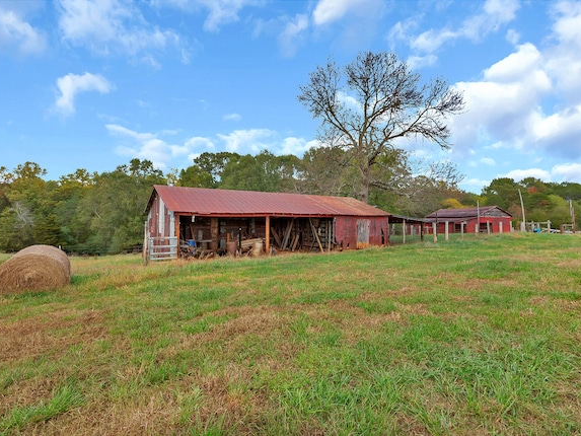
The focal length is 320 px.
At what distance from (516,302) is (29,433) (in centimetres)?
668

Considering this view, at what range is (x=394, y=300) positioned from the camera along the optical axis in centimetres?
598

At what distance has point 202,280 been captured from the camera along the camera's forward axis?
8.61m

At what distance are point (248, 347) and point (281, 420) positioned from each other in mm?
1447

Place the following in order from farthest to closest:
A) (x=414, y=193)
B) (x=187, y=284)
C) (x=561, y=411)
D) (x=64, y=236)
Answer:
(x=64, y=236) → (x=414, y=193) → (x=187, y=284) → (x=561, y=411)

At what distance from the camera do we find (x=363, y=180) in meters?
30.0

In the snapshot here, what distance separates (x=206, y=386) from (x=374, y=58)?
1202 inches

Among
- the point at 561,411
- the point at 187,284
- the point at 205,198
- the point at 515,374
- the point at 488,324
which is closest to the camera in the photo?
the point at 561,411

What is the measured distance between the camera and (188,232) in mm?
17612

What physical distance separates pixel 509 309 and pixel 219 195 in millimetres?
16071

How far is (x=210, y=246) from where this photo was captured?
58.8 feet

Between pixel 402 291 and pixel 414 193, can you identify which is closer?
pixel 402 291

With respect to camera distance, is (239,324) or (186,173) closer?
(239,324)

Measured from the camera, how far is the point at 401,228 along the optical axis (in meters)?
44.8

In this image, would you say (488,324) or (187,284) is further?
(187,284)

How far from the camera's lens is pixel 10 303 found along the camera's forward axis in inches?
254

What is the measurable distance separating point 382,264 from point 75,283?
31.2 feet

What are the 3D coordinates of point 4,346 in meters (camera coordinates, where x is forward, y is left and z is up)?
(3.92, 3.62, -1.62)

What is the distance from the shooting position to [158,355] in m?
3.61

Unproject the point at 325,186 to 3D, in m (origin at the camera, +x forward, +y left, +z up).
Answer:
(31.41, -3.40, 3.10)

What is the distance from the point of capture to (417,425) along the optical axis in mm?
2444

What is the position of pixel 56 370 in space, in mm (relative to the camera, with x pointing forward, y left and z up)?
(3228, 2423, -1577)

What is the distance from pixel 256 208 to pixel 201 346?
14.0 meters
